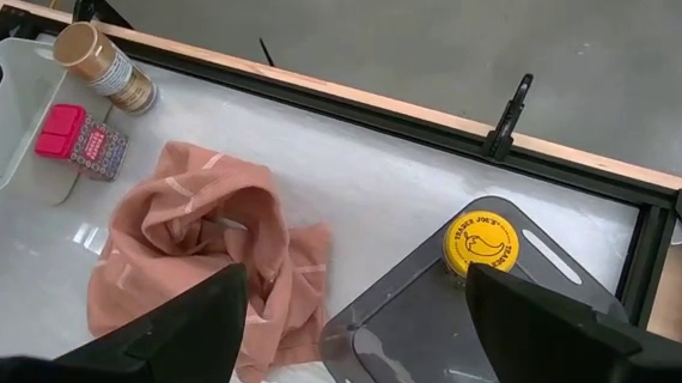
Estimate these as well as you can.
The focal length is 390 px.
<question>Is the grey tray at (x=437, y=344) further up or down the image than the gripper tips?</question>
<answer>Down.</answer>
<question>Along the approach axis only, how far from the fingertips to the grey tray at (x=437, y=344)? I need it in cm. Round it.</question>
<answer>20 centimetres.</answer>
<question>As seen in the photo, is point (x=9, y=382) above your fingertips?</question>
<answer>No.</answer>
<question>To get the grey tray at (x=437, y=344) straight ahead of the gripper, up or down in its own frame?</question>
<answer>Down.</answer>
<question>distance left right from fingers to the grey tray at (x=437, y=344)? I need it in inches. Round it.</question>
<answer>Right: 4 inches.</answer>
